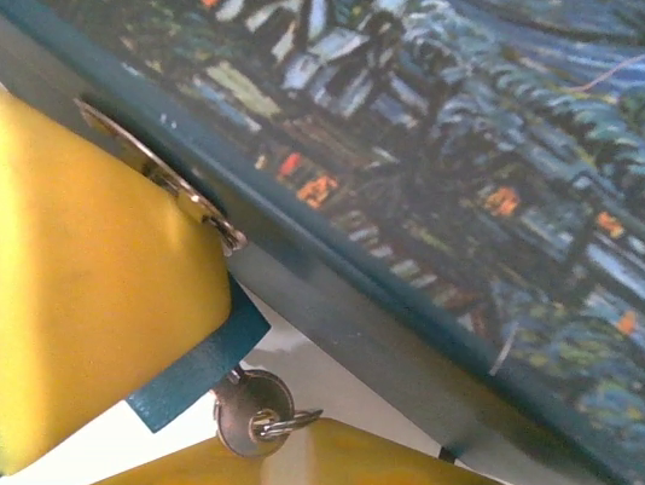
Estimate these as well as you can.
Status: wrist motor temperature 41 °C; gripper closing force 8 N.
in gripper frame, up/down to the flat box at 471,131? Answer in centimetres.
6.4 cm up.
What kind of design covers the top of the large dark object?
It bears a painterly scene with thick, visible brushstrokes in blues, greens and touches of orange.
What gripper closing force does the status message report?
8 N.
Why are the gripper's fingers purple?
They are yellow, not purple.
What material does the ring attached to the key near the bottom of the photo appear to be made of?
Metal.
